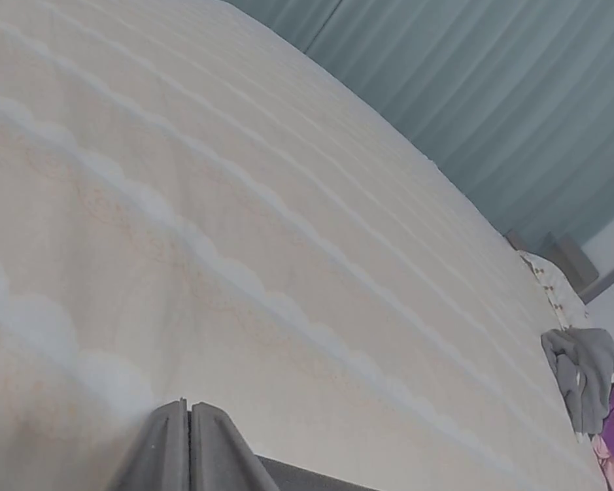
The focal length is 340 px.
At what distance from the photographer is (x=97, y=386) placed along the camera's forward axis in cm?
8.1

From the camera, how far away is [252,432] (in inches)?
4.37

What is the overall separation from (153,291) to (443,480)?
18.8 cm

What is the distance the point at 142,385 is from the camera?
0.09 meters

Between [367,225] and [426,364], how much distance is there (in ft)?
0.43

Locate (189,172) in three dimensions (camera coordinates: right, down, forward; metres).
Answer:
(-0.064, -0.041, 0.179)

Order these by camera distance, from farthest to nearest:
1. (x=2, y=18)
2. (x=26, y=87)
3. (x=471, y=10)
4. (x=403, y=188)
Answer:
(x=471, y=10), (x=403, y=188), (x=2, y=18), (x=26, y=87)

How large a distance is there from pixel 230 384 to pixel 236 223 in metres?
0.09

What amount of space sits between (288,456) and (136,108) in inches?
8.13

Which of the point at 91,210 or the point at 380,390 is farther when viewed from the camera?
the point at 380,390

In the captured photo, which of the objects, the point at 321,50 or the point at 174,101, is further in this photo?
the point at 321,50

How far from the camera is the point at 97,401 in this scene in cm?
7.9

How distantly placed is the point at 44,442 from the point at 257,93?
0.39m

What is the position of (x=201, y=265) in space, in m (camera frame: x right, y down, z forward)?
(-0.045, 0.009, 0.143)

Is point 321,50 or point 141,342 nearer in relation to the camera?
point 141,342

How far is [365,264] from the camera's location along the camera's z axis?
0.850 ft

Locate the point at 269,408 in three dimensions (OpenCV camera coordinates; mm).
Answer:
(-11, 62, 123)

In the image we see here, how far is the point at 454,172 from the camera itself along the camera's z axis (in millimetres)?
1562

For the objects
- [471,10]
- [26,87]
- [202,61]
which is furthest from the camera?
[471,10]

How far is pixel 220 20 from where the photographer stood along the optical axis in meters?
0.64

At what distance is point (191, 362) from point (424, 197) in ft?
1.88

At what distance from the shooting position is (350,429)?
0.481ft

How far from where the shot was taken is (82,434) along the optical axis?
0.231ft
